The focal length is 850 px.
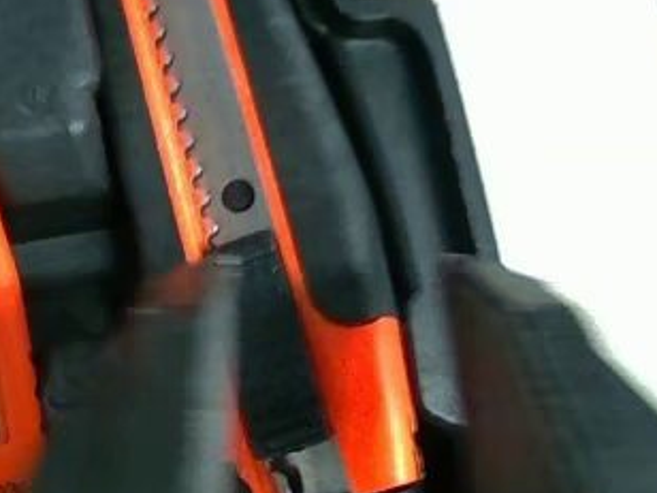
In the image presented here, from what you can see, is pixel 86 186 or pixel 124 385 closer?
pixel 124 385

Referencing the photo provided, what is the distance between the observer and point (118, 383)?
7.2 cm

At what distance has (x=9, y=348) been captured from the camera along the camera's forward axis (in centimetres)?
11.6

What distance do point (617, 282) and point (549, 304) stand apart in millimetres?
96

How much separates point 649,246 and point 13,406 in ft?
0.42

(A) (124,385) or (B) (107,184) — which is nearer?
(A) (124,385)

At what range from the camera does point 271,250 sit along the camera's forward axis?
12.4 centimetres

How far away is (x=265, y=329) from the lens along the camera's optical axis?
0.12 m

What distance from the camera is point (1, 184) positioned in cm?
12.2

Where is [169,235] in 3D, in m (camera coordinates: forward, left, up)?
(0.126, 0.024, 0.002)

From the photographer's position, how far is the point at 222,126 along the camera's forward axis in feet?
0.43

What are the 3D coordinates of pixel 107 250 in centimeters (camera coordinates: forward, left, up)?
(13.0, 3.5, -0.1)

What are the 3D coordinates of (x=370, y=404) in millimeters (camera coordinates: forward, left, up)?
(119, -6, -22)

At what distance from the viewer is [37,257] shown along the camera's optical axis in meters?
0.13

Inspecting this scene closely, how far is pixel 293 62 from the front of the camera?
131mm

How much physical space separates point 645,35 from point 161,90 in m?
0.12

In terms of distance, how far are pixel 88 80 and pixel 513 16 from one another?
3.84 inches

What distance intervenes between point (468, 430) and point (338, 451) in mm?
34

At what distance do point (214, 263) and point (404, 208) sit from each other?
0.05 meters

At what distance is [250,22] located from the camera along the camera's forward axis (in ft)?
0.43
